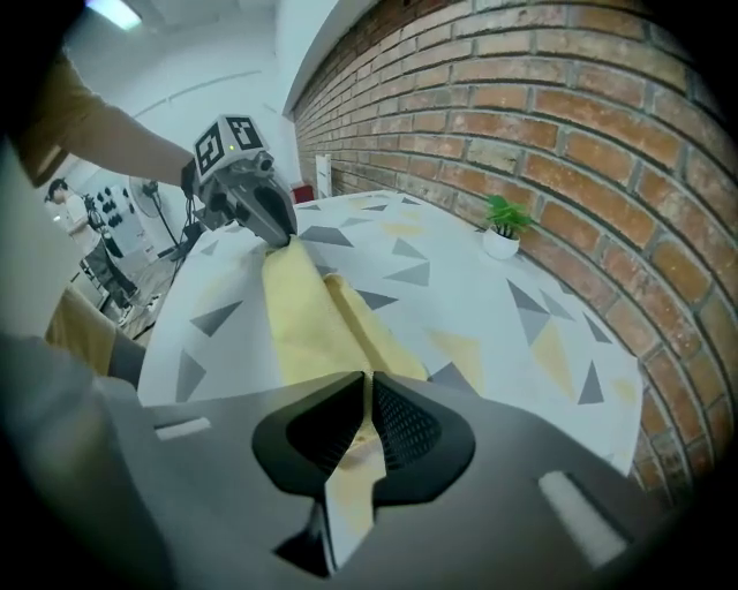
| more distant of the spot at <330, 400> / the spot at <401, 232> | The spot at <401, 232> |
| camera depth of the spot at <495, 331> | 16 cm |
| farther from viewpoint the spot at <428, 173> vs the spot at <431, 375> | The spot at <428, 173> |
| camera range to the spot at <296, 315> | 16 cm |
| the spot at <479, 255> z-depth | 26 cm |
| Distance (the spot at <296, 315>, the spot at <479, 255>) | 29 cm |
